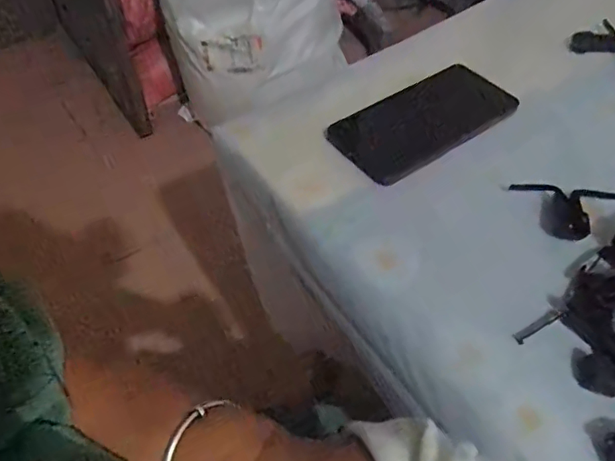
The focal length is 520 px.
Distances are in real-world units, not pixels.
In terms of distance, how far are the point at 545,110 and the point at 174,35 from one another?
78.9 cm

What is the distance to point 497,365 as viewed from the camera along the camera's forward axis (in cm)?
32.5

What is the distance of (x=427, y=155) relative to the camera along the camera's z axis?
0.43 metres

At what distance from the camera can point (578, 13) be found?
1.819ft

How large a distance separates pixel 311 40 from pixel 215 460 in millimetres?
927

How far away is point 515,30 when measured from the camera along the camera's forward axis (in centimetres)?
53.4

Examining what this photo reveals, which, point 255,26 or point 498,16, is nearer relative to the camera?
point 498,16

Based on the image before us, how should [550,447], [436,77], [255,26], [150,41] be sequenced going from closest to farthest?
[550,447] < [436,77] < [255,26] < [150,41]

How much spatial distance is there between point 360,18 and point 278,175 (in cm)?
120.7

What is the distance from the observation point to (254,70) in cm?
103.2

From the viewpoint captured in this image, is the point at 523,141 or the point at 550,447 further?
the point at 523,141

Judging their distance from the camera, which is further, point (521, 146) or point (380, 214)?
point (521, 146)

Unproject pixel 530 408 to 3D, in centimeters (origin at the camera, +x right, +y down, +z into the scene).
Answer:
(13.2, 10.6, 31.0)

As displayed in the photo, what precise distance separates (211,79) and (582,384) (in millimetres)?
923

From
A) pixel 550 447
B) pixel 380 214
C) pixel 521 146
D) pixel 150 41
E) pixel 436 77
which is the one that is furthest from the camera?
pixel 150 41

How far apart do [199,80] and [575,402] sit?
0.96 m

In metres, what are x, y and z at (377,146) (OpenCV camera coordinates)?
(0.058, -0.070, 0.432)

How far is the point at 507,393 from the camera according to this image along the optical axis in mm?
315

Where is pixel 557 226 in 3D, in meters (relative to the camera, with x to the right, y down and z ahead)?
(0.184, -0.003, 0.385)

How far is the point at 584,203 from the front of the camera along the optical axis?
396 mm

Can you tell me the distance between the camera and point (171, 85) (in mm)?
1219

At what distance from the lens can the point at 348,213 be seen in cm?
38.8

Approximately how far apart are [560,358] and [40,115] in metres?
0.88
